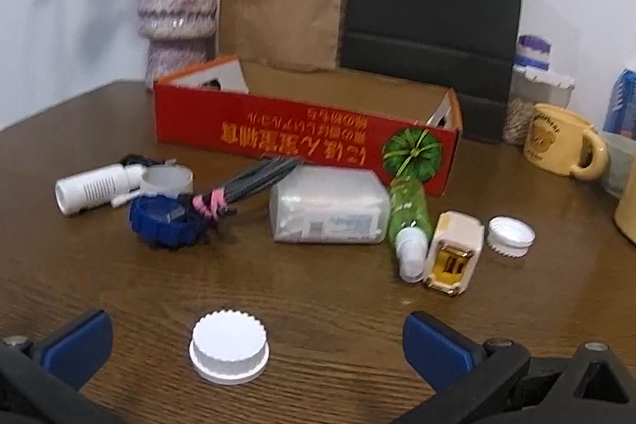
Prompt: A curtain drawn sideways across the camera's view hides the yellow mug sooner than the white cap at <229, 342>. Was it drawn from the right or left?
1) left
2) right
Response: 2

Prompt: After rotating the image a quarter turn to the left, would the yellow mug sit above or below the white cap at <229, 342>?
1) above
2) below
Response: 1

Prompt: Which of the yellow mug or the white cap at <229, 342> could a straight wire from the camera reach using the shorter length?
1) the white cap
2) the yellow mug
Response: 1

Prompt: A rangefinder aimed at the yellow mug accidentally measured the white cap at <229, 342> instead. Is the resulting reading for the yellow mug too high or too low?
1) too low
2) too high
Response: 1

